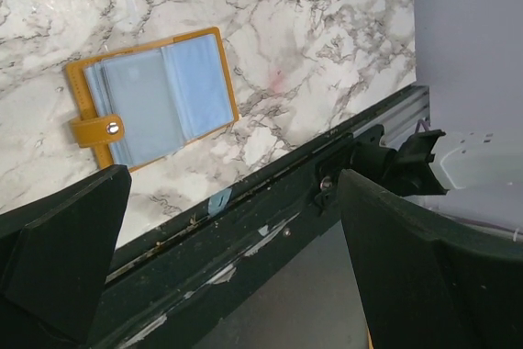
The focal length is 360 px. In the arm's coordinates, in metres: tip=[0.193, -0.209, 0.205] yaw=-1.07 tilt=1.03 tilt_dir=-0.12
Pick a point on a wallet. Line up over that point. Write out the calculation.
Wallet: at (151, 98)
Spot straight below the gripper: (77, 140)
Error right in the picture ≈ 0.065 m
Error up in the picture ≈ 0.032 m
Picture right, in the arm's axes = (cos(yaw), sin(yaw)) = (cos(-1.07), sin(-1.07)) = (0.480, -0.877)
Picture up, in the arm's axes = (-sin(yaw), cos(yaw)) = (0.877, 0.480)
Move = error right * picture right + error up * picture up = 0.065 * (0.480, -0.877) + 0.032 * (0.877, 0.480) = (0.059, -0.042) m
Goal = tip + move = (0.193, -0.209) + (0.059, -0.042) = (0.252, -0.251) m
Distance to move = sqrt(0.059^2 + (-0.042)^2) = 0.072 m
Lined up already (within 0.02 m)? 0.072 >= 0.02, so no
